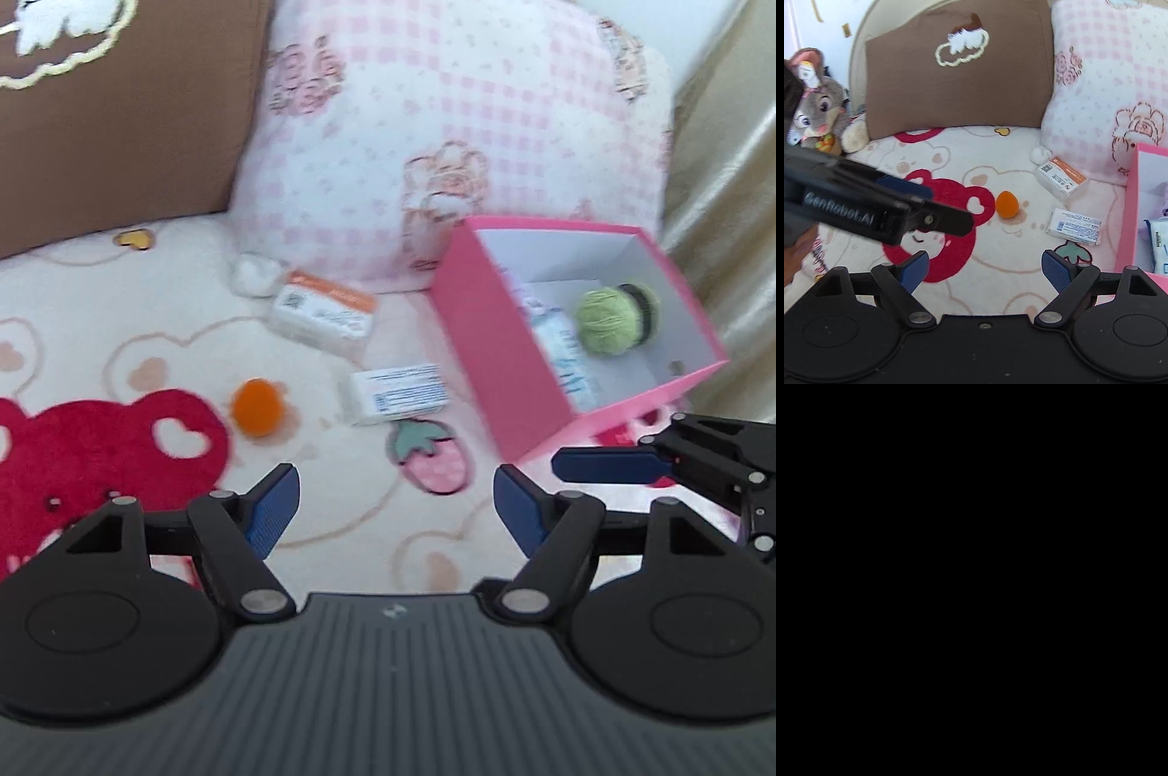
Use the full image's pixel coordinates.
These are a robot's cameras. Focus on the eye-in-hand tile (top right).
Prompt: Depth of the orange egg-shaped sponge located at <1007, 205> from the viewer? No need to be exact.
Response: 35 cm

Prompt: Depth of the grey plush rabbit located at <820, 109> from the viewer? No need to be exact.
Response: 50 cm

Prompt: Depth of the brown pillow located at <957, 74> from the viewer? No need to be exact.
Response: 45 cm

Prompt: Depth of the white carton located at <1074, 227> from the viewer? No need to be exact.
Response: 30 cm

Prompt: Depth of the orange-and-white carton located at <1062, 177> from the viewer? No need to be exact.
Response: 35 cm

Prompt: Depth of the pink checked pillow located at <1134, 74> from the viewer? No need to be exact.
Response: 26 cm

